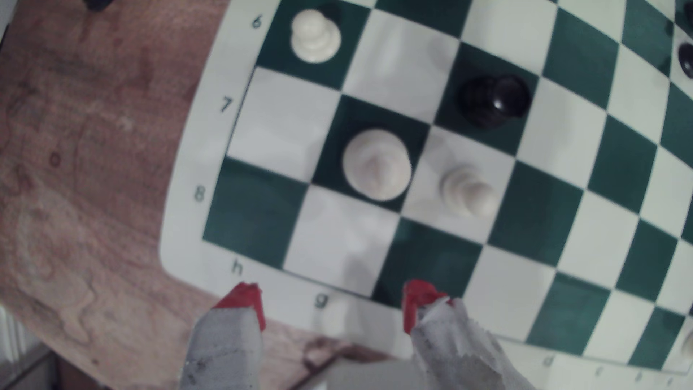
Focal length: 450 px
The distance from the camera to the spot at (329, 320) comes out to 0.18 metres.
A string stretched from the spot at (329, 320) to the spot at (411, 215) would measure 0.06 metres.
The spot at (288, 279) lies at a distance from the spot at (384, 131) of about 0.07 metres.
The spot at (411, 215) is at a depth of 0.17 metres.
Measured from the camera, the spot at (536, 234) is 0.18 metres away.
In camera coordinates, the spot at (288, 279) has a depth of 0.18 metres.
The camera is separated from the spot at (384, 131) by 0.16 metres.
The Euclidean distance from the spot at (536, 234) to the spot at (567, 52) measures 0.08 metres.
